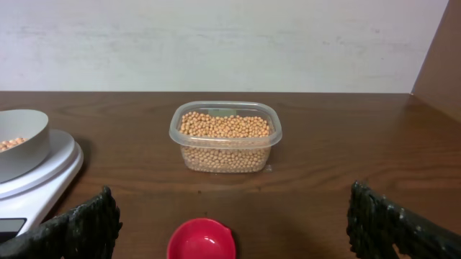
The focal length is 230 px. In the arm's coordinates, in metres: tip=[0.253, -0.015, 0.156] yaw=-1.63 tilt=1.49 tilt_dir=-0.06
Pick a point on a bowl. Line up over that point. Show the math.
Bowl: at (23, 122)
Going straight down, the gripper lands: below the picture
Gap right in the picture ≈ -0.287 m
Gap up in the picture ≈ 0.216 m
Picture right, in the arm's axes = (cos(yaw), sin(yaw)) = (cos(-1.63), sin(-1.63)) = (-0.059, -0.998)
Picture up, in the arm's axes = (-sin(yaw), cos(yaw)) = (0.998, -0.059)
Move = gap right × picture right + gap up × picture up = -0.287 × (-0.059, -0.998) + 0.216 × (0.998, -0.059) = (0.233, 0.274) m
Goal = tip + move = (0.253, -0.015) + (0.233, 0.274) = (0.486, 0.259) m
Distance to move = √(0.233² + 0.274²) = 0.360 m
Lined up already (within 0.02 m)? 0.360 ≥ 0.02, so no
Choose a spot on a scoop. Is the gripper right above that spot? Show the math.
Scoop: at (200, 240)
Going straight down, the gripper lands: below the picture
Gap right in the picture ≈ -0.028 m
Gap up in the picture ≈ 0.086 m
Picture right, in the arm's axes = (cos(yaw), sin(yaw)) = (cos(-1.63), sin(-1.63)) = (-0.059, -0.998)
Picture up, in the arm's axes = (-sin(yaw), cos(yaw)) = (0.998, -0.059)
Move = gap right × picture right + gap up × picture up = -0.028 × (-0.059, -0.998) + 0.086 × (0.998, -0.059) = (0.087, 0.023) m
Goal = tip + move = (0.253, -0.015) + (0.087, 0.023) = (0.340, 0.008) m
Distance to move = √(0.087² + 0.023²) = 0.090 m
Lined up (within 0.02 m)? 0.090 ≥ 0.02, so no
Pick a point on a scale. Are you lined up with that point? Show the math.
Scale: at (31, 193)
Going straight down, the gripper lands: below the picture
Gap right in the picture ≈ -0.233 m
Gap up in the picture ≈ 0.132 m
Picture right, in the arm's axes = (cos(yaw), sin(yaw)) = (cos(-1.63), sin(-1.63)) = (-0.059, -0.998)
Picture up, in the arm's axes = (-sin(yaw), cos(yaw)) = (0.998, -0.059)
Move = gap right × picture right + gap up × picture up = -0.233 × (-0.059, -0.998) + 0.132 × (0.998, -0.059) = (0.145, 0.225) m
Goal = tip + move = (0.253, -0.015) + (0.145, 0.225) = (0.398, 0.210) m
Distance to move = √(0.145² + 0.225²) = 0.268 m
Lined up (within 0.02 m)? 0.268 ≥ 0.02, so no
